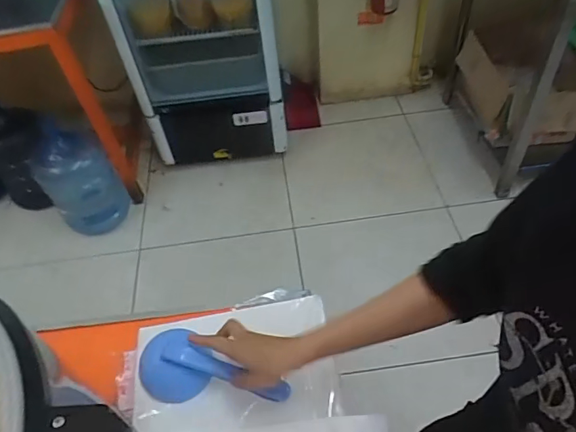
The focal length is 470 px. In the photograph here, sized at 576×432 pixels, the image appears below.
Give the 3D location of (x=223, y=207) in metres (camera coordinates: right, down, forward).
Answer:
(-0.256, -0.035, 1.885)

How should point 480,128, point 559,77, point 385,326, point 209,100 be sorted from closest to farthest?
point 385,326
point 559,77
point 209,100
point 480,128

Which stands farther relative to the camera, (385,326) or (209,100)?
(209,100)

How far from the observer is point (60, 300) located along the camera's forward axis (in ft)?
6.253

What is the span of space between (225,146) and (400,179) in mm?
752

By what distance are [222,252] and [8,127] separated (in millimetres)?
946

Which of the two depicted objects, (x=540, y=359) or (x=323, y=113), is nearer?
(x=540, y=359)

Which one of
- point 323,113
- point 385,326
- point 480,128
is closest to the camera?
point 385,326

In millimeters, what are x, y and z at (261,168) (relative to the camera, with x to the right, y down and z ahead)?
(-112, -202, 2014)

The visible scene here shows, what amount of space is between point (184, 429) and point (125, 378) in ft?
0.398

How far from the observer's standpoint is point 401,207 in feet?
6.129

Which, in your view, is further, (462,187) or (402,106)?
(402,106)

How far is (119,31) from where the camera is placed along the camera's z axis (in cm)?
157.7

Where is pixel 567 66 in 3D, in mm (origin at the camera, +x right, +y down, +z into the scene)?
(893, -477, 1512)

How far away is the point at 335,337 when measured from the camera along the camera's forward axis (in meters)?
0.508

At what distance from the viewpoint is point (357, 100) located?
2495mm

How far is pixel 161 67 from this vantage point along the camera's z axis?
1.753 meters

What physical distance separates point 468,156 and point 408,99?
0.505 m

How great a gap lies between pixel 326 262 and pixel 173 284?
652mm

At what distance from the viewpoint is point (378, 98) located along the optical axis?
253.1cm

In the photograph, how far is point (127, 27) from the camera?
5.240 ft

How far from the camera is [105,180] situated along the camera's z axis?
1.799 m

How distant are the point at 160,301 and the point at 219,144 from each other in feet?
2.335
